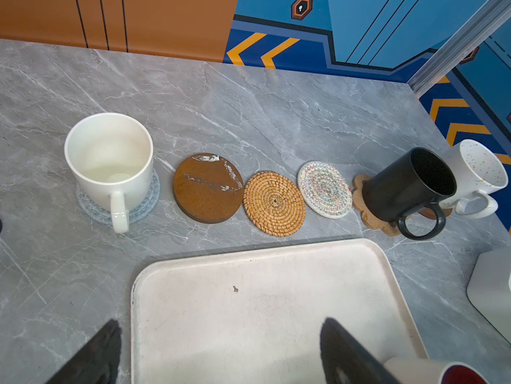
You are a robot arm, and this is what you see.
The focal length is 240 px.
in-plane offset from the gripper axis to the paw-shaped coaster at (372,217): Right: 0.27 m, then down: 0.13 m.
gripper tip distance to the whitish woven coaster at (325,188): 0.38 m.
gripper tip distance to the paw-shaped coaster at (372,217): 0.42 m.
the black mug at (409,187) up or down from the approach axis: Down.
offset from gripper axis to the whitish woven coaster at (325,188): Right: 0.19 m, then down: 0.09 m.
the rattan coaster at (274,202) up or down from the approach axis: Down.
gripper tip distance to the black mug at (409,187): 0.39 m.
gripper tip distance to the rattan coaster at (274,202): 0.31 m.
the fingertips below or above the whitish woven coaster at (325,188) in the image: Below.
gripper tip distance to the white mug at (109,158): 0.27 m.
